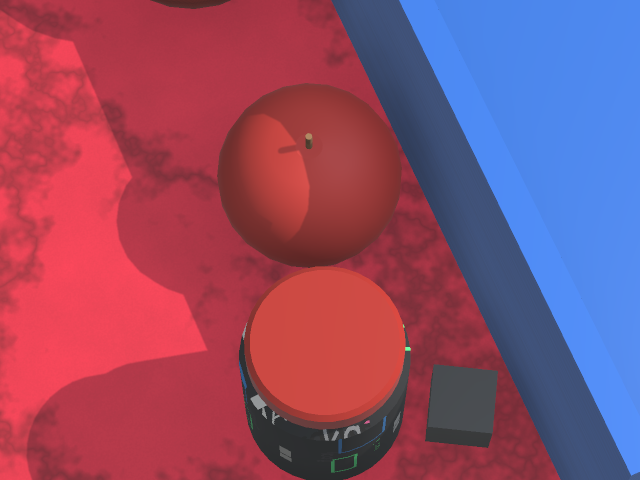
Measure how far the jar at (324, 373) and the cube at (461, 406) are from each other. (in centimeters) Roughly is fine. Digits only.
9
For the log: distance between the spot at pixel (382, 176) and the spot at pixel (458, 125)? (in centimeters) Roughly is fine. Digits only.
7
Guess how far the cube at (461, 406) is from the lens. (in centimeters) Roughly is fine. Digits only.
84
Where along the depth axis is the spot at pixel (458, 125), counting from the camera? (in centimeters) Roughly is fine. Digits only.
78
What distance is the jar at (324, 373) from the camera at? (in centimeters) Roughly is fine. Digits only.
77
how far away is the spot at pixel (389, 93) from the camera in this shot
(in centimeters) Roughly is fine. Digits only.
88
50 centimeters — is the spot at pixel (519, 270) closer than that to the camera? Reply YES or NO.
NO
